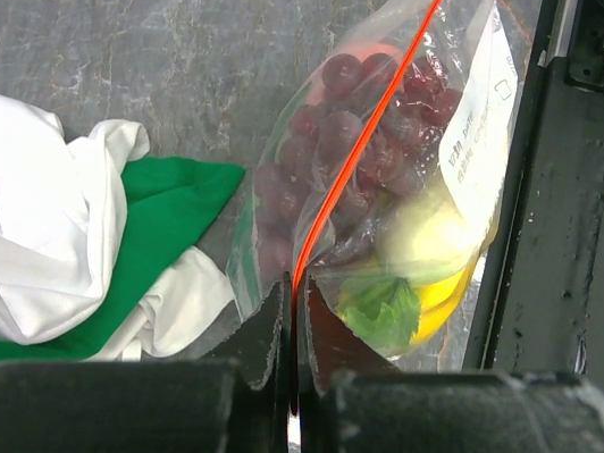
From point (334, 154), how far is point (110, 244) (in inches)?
6.91

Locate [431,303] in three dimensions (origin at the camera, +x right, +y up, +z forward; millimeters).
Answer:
(65, -39, 222)

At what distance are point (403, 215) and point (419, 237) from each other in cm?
1.3

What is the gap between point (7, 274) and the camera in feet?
0.753

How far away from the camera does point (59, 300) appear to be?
237 mm

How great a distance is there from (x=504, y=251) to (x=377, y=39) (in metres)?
0.230

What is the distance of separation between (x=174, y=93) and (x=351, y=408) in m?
0.423

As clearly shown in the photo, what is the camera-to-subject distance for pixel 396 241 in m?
0.200

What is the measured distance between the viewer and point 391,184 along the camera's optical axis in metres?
0.195

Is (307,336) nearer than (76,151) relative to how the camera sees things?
Yes

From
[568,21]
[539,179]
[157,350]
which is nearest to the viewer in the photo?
[157,350]

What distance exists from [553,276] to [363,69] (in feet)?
0.847

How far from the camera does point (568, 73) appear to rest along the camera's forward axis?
0.391m

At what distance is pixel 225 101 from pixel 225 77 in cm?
2.5

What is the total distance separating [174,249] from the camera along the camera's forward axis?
34.7 cm

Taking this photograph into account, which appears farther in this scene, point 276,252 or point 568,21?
point 568,21

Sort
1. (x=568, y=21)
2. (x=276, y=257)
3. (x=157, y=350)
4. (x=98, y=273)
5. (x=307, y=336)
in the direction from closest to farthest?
(x=307, y=336) → (x=276, y=257) → (x=98, y=273) → (x=157, y=350) → (x=568, y=21)

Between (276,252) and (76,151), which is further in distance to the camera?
(76,151)

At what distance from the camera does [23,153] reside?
0.349 m

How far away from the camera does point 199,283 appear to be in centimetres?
36.1

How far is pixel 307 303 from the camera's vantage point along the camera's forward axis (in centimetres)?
11.6

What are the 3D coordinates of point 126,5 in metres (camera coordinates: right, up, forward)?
(-0.174, 0.219, 0.438)

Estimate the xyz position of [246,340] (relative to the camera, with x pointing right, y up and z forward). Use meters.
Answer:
(-0.011, -0.023, 0.091)
